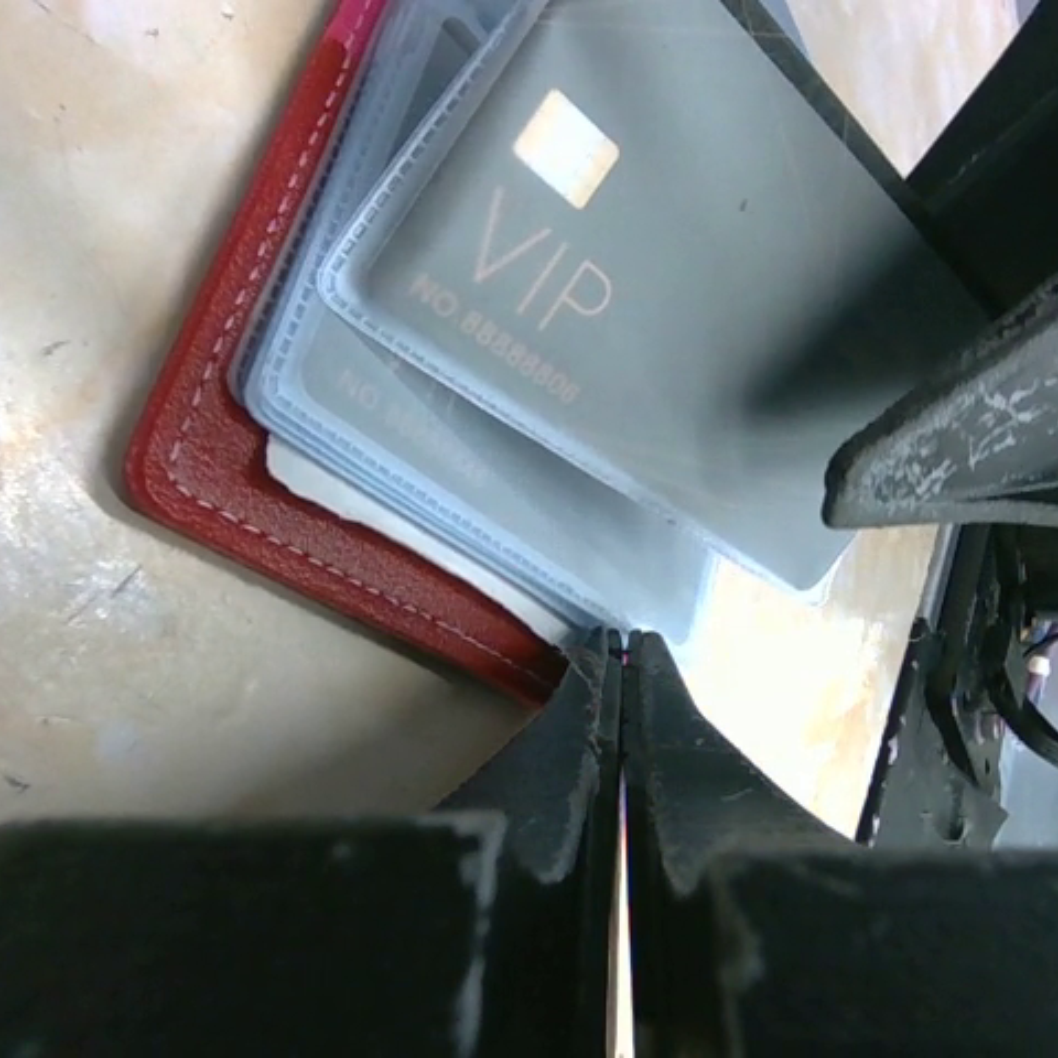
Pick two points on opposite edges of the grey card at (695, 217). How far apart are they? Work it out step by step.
Actual size ≈ 5.5 cm
Endpoints: (551, 451), (797, 54)
Size in pixels = √((797 − 551)² + (451 − 54)²) = 467 px
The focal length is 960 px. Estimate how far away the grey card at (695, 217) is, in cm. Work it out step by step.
Distance from the camera = focal length × actual size ÷ size in pixels = 960 × 5.5 ÷ 467 = 11.3 cm
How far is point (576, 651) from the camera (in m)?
0.135
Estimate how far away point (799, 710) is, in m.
0.227
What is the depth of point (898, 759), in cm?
28.6
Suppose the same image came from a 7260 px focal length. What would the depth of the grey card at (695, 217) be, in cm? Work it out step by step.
Distance from the camera = focal length × actual size ÷ size in pixels = 7260 × 5.5 ÷ 467 = 85.5 cm
